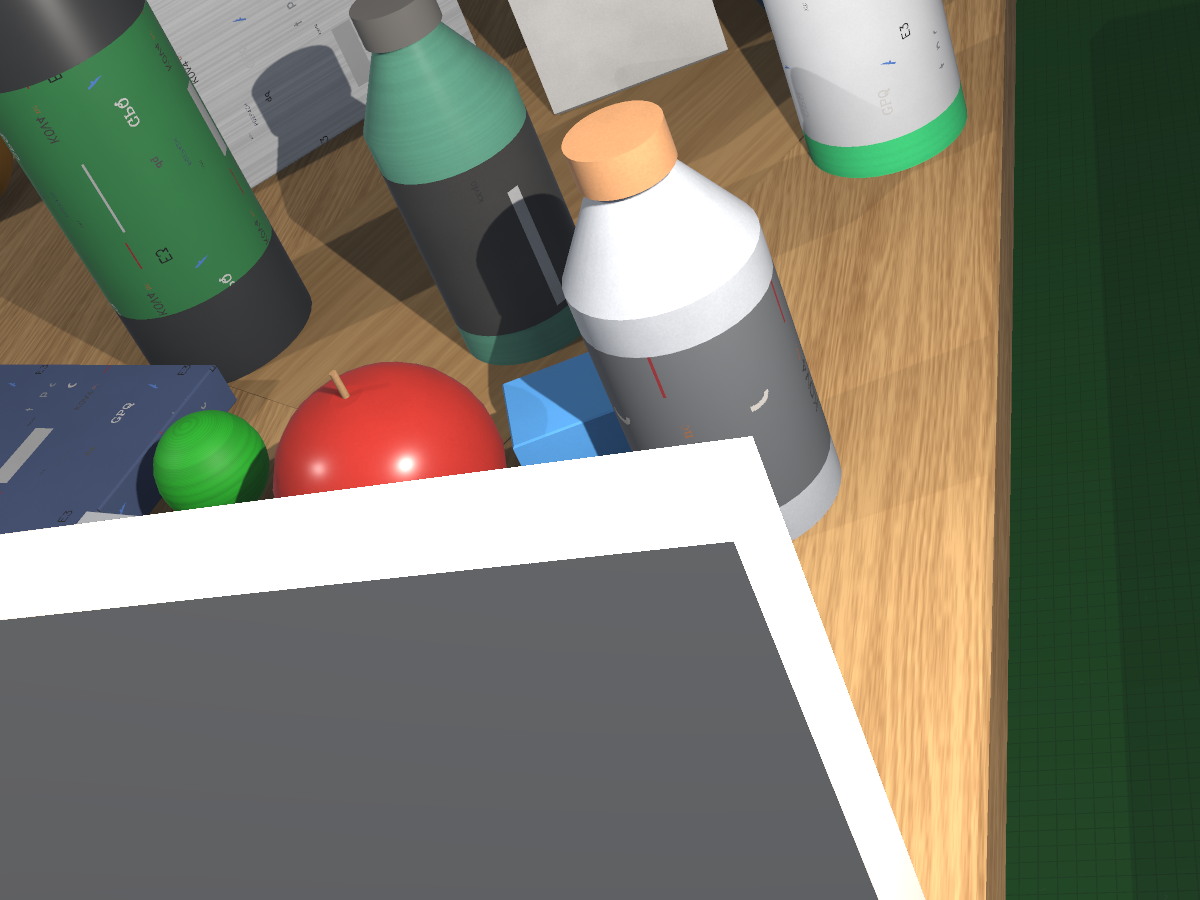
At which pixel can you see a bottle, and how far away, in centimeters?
[468, 180], 59.4 centimeters

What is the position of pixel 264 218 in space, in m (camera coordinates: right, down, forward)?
(-0.143, -0.099, 0.708)

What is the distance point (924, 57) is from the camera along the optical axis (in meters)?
0.634

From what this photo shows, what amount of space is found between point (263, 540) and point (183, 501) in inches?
14.91

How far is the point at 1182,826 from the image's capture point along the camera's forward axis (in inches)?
55.97

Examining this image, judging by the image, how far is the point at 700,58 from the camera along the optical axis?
2.559ft

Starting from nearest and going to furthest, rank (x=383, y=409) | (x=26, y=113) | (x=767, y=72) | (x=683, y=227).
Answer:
(x=683, y=227) < (x=383, y=409) < (x=26, y=113) < (x=767, y=72)

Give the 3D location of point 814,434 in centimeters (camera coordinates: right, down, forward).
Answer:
(6.6, -0.5, 51.4)

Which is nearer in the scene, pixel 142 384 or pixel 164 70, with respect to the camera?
pixel 164 70

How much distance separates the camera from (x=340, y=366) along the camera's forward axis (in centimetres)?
68.9

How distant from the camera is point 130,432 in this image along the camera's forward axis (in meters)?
0.667

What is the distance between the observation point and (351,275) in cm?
74.3

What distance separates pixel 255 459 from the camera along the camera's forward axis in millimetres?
616

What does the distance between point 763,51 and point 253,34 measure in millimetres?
250

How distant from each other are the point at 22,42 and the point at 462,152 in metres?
0.171

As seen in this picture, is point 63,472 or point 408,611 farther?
point 63,472

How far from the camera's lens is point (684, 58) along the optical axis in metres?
0.779

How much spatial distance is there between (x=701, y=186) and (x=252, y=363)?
298 mm
